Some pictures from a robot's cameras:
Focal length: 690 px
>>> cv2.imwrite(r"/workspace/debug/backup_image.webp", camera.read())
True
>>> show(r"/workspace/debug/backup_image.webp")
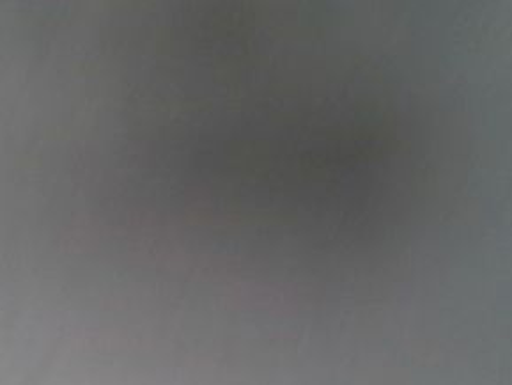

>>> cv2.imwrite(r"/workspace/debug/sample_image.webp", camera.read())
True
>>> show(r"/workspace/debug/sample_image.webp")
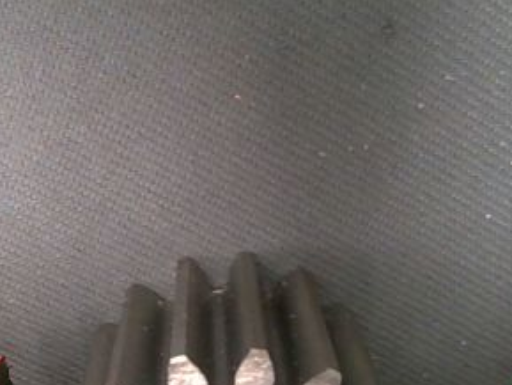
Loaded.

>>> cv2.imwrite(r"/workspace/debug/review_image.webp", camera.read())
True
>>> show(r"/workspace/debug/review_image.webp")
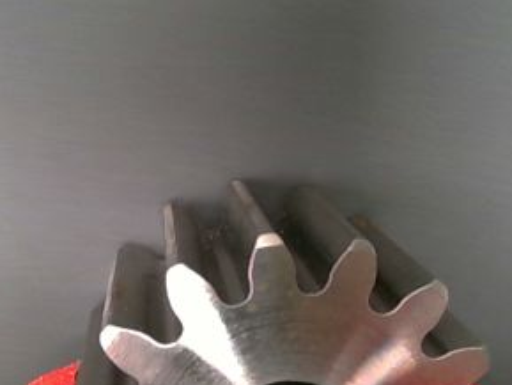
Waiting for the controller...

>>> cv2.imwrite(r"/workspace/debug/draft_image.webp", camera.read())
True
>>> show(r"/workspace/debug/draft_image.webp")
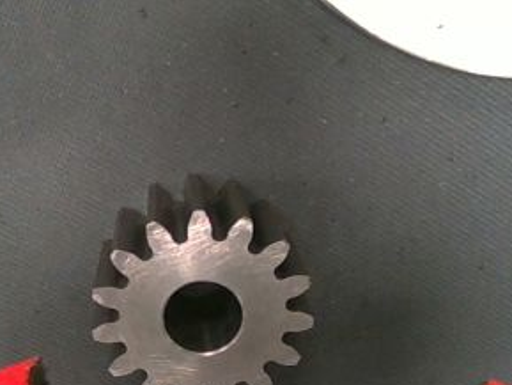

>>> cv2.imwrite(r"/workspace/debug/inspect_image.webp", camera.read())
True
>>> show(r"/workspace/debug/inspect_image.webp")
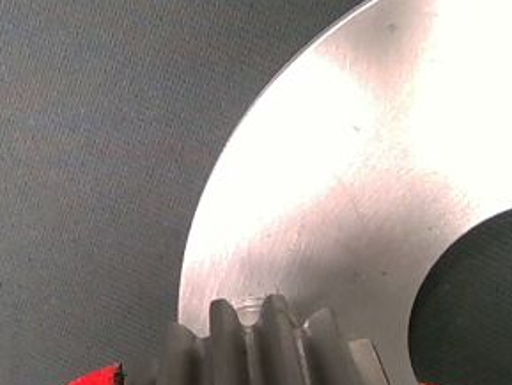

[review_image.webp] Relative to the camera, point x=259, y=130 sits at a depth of 4 inches.
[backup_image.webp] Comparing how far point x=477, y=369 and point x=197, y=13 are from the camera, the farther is point x=477, y=369.
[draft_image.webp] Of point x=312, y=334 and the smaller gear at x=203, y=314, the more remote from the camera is point x=312, y=334.
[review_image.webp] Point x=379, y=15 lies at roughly 4 inches from the camera.
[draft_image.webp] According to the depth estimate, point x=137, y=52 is 5 inches from the camera.
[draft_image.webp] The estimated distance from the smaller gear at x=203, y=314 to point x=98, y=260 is 1 inch.
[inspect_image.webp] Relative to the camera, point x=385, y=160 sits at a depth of 5 inches.
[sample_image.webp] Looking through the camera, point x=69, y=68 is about 3 inches away.
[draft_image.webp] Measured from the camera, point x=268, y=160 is 6 inches away.
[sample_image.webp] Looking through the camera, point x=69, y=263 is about 4 inches away.
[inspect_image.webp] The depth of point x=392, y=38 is 5 inches.
